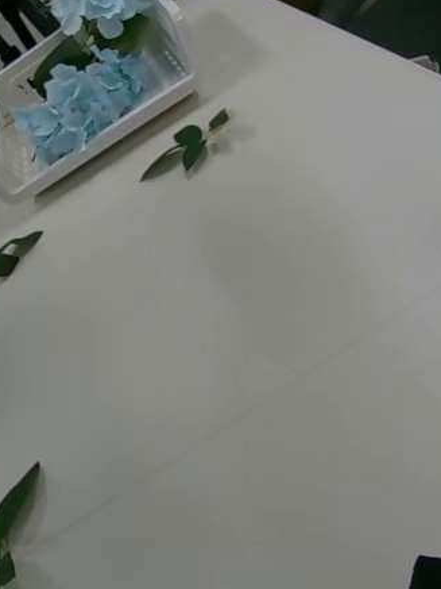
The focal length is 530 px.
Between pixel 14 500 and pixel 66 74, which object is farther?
pixel 66 74

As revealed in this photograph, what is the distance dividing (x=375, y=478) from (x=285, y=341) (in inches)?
5.67

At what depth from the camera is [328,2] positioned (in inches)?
53.09

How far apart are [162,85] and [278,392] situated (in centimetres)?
58.8

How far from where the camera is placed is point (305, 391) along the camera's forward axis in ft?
1.440

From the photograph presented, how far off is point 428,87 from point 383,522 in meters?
0.466

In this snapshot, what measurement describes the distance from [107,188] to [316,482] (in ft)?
1.720

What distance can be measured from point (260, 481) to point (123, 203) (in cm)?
44.1

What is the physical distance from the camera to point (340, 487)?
382mm

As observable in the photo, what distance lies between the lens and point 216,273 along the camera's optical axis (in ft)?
1.850

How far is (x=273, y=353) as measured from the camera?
0.474 meters

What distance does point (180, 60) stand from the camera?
32.98 inches

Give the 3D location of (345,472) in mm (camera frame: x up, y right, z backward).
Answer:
(-129, 91, -387)

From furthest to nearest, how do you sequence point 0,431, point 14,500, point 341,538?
point 0,431 > point 14,500 > point 341,538

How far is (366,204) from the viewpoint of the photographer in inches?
21.04

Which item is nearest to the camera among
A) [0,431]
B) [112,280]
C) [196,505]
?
[196,505]

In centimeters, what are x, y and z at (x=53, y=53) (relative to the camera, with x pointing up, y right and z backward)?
(35.0, -24.3, -76.4)

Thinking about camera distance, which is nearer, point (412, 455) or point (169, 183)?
point (412, 455)

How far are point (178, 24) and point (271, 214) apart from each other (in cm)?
33.5

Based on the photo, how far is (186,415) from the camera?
472 mm

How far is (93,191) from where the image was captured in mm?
771

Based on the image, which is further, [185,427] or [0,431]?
[0,431]

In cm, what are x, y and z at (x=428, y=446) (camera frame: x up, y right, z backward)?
(-10.7, 14.5, -37.5)
